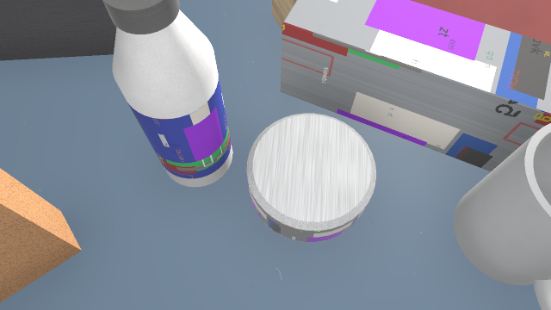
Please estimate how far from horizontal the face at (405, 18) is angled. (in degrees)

0°

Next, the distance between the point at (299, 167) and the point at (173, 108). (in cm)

9.3 centimetres

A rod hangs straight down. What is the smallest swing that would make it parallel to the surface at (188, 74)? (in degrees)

24°

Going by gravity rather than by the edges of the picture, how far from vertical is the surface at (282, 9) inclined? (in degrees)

0°

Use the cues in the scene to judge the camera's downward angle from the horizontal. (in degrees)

63°

